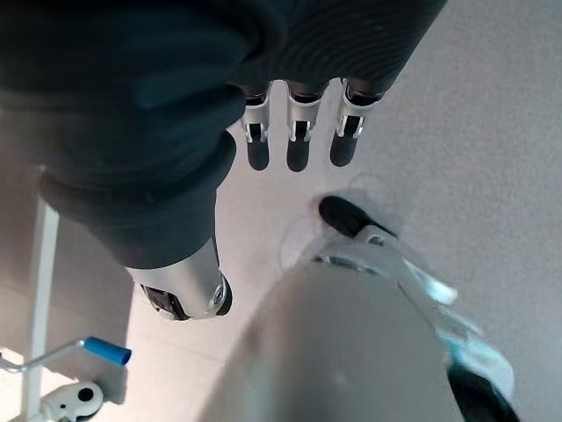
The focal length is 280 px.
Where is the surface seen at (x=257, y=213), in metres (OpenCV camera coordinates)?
(-0.025, -0.029, 0.708)

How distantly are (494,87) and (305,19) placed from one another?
27.45 inches

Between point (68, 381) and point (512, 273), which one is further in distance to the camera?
point (68, 381)

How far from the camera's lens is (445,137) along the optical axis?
0.58 metres

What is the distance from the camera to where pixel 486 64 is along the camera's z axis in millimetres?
553

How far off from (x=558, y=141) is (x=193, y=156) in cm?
76.5

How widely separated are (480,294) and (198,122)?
2.424 ft

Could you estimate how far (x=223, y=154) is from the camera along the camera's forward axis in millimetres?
88

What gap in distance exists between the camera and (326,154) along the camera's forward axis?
65.2cm

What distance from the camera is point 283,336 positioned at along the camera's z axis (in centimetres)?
18.5

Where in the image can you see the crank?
(109, 351)

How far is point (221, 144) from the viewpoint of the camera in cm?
8.6

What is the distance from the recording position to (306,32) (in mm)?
72

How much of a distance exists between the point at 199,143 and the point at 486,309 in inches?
29.57

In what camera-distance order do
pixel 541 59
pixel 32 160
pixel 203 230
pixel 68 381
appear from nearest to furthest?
pixel 32 160, pixel 203 230, pixel 541 59, pixel 68 381

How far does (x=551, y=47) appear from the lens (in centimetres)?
52.2

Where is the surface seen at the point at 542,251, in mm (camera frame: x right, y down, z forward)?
(563, 55, 565)
